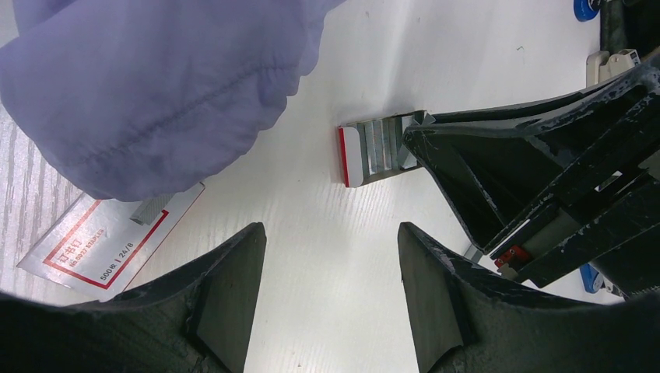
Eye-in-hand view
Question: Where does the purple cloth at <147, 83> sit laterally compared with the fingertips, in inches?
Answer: Left 2.1 inches.

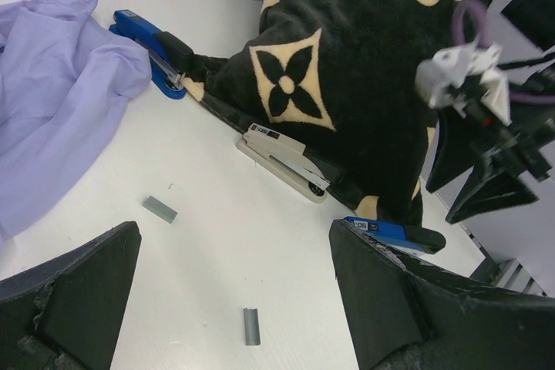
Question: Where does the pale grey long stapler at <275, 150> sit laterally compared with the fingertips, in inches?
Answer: Right 2.1 inches.

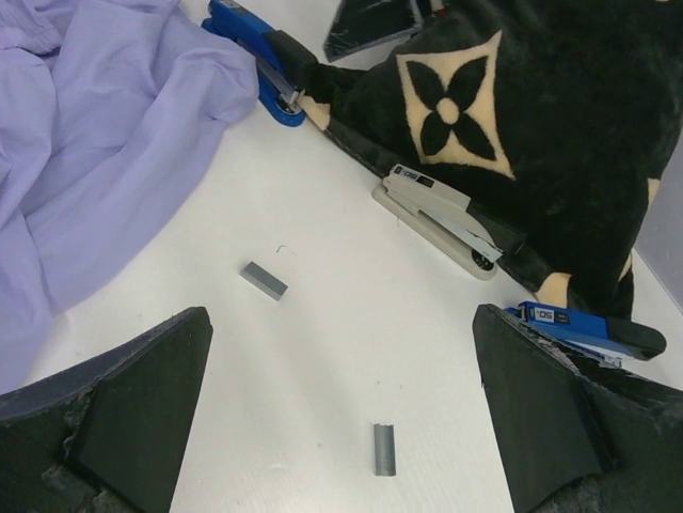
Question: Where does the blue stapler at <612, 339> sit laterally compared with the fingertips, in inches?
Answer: Right 10.0 inches.

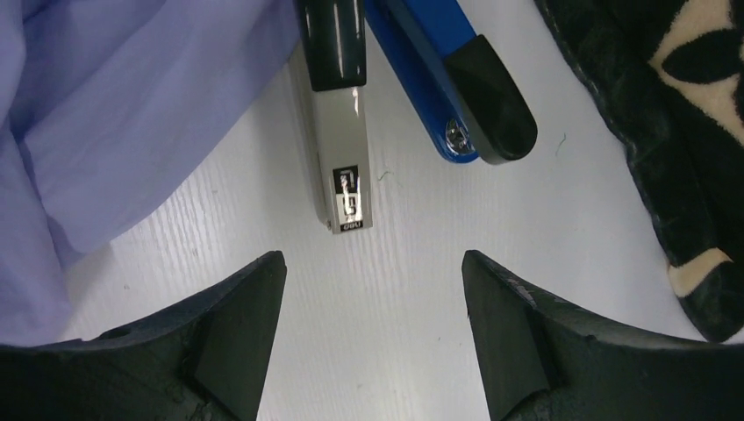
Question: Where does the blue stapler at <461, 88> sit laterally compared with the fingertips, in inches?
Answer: Right 1.7 inches.

